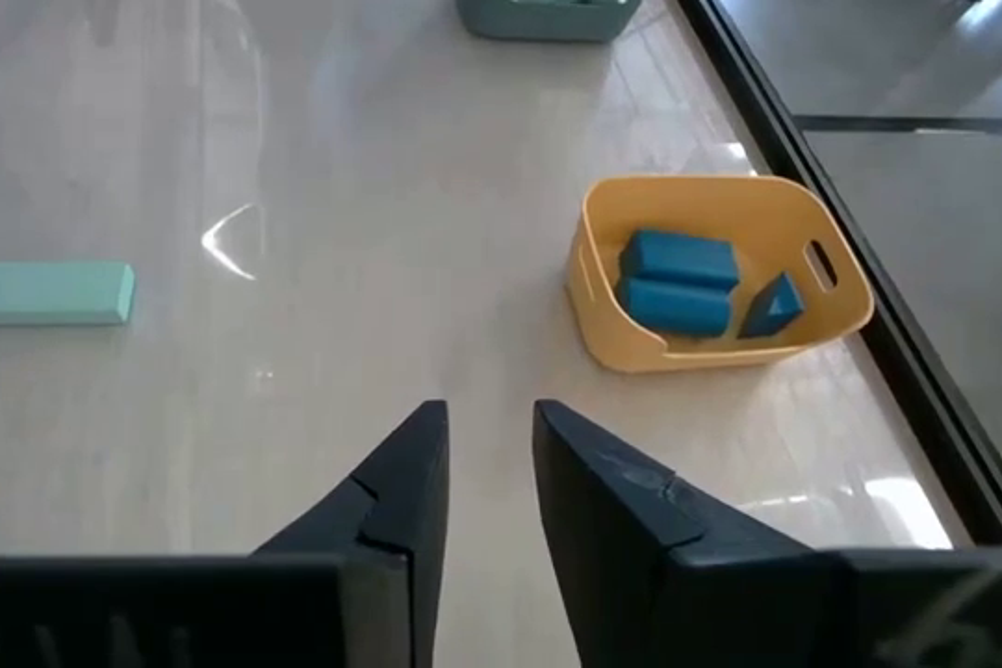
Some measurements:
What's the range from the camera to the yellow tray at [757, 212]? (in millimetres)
362 mm

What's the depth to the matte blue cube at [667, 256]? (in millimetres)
343 mm

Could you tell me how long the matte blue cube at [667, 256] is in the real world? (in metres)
0.065 m

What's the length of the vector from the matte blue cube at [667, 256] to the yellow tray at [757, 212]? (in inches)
2.8 in

